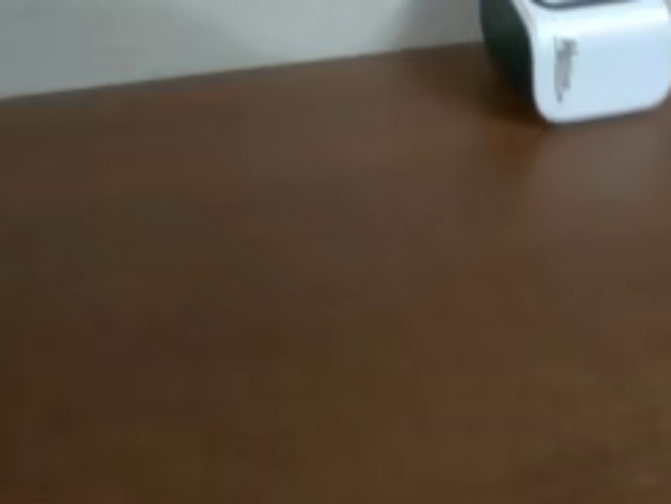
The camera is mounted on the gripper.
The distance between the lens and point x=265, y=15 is 60.8 cm.
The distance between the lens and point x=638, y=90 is 51.7 cm.
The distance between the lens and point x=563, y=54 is 50.1 cm.
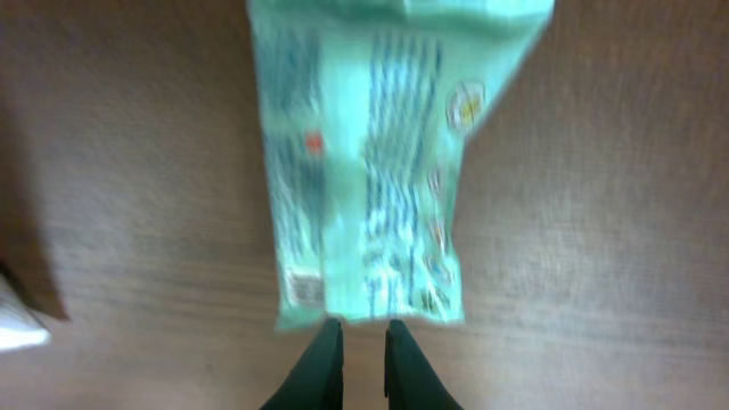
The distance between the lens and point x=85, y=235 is 17.5 cm.
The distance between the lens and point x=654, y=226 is 15.0 cm.
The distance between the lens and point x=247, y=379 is 21.9 cm.
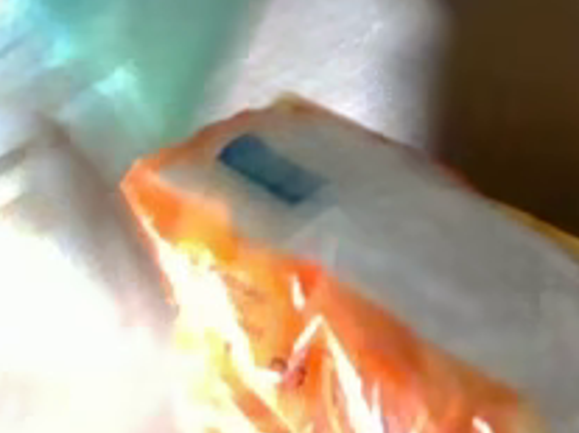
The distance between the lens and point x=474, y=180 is 10.1 cm.
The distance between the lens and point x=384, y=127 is 11.0 cm.
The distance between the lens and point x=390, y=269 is 7.6 cm.
